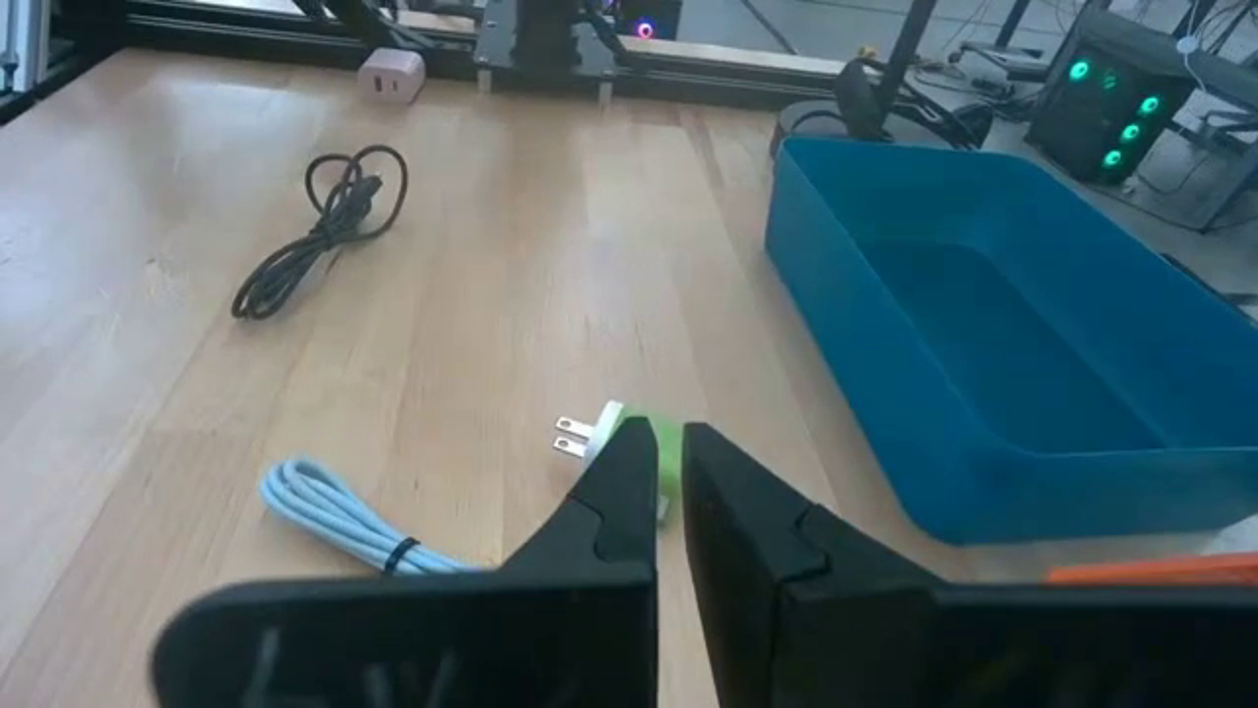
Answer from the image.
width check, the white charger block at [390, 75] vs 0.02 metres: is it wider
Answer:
Yep
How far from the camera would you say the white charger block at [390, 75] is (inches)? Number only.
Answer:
20.0
